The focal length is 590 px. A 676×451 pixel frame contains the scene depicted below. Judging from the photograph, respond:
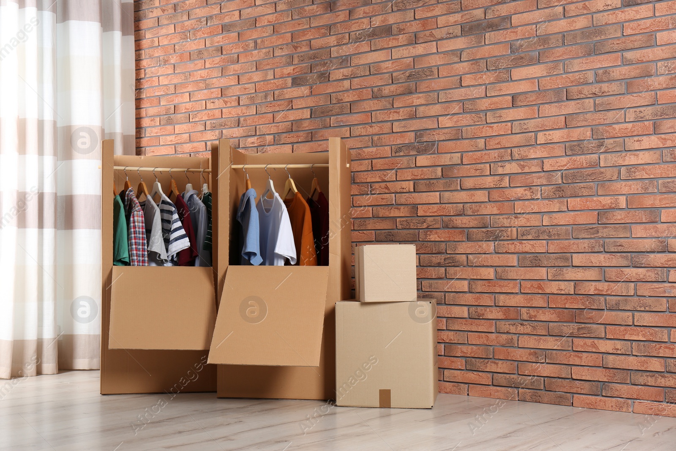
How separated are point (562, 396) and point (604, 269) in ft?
2.11

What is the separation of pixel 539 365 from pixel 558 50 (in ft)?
5.10

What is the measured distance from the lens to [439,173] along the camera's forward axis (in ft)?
10.6

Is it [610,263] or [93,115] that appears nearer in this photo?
[610,263]

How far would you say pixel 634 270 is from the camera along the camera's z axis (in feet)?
8.94

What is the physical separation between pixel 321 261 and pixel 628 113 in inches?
65.2

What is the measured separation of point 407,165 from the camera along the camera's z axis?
3322 millimetres

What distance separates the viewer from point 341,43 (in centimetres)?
353

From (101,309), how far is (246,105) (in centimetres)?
155

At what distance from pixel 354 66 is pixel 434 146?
70cm

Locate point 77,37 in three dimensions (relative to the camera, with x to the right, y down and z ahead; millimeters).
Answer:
(-1738, -1250, 3945)

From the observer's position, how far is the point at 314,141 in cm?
363

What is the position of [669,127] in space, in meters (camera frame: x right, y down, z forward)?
(1.49, -0.44, 2.67)

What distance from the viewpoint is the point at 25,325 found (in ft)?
12.0

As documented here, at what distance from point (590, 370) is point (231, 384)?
177 centimetres

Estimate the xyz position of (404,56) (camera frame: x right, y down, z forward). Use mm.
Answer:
(375, -952, 3336)

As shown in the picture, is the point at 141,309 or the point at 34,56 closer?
the point at 141,309

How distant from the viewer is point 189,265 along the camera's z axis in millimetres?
3293

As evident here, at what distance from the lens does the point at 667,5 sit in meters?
2.67

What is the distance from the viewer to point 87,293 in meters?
3.92

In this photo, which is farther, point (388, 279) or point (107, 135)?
point (107, 135)
